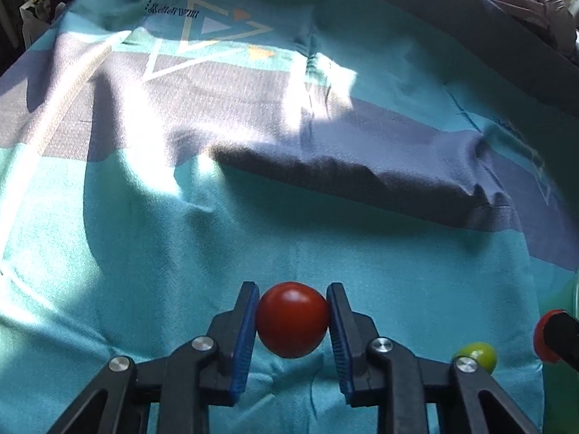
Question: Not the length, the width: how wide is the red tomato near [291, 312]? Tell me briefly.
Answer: Edge to edge, the red tomato near [291, 312] spans 2.8 centimeters.

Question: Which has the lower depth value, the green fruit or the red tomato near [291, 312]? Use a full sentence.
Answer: Between the green fruit and the red tomato near [291, 312], the one more in the foreground is the red tomato.

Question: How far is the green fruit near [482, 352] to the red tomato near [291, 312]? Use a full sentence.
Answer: The distance separating the green fruit near [482, 352] and the red tomato near [291, 312] is roughly 15.6 centimeters.

